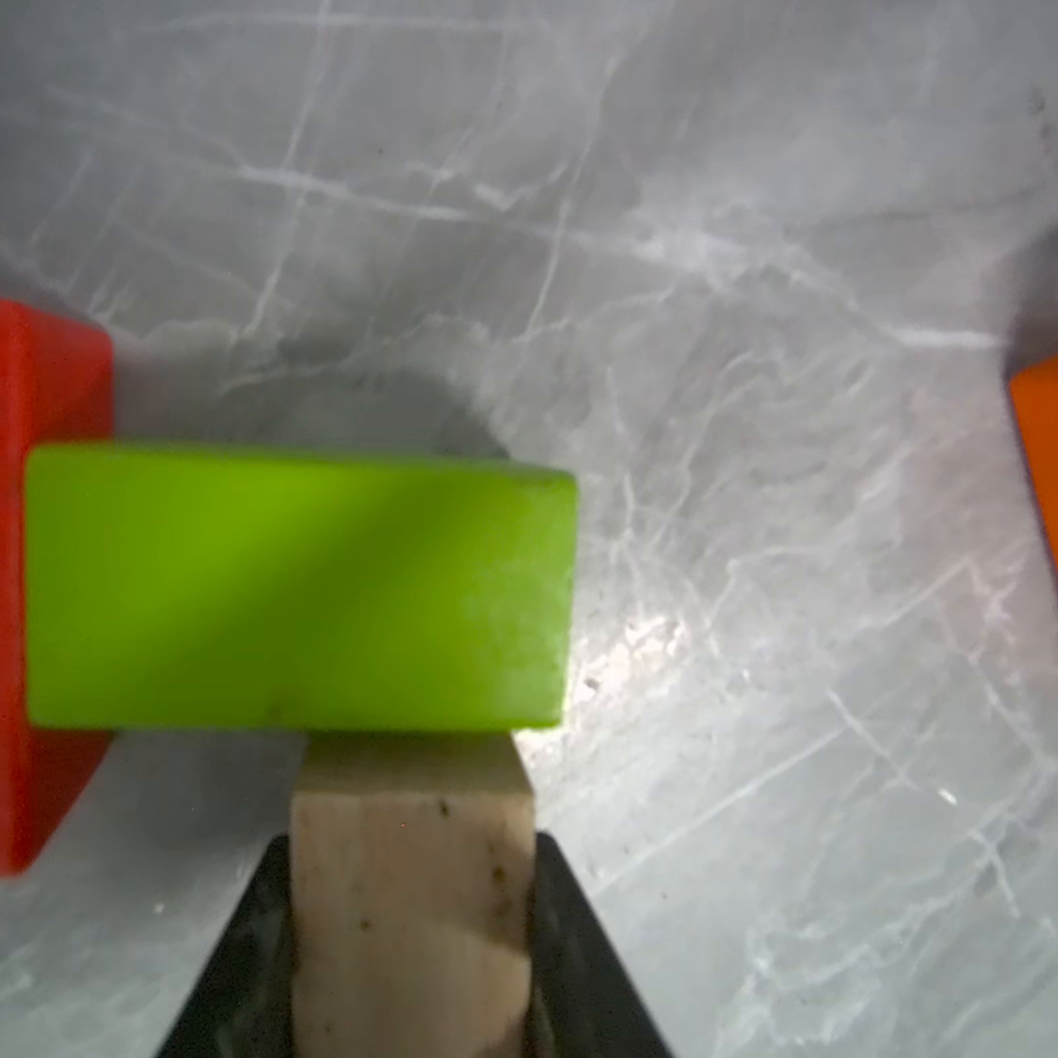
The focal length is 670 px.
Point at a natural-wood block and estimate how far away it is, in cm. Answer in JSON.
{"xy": [412, 812], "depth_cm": 7.3}
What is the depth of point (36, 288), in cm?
9.4
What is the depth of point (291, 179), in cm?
9.6
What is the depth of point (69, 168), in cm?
9.3
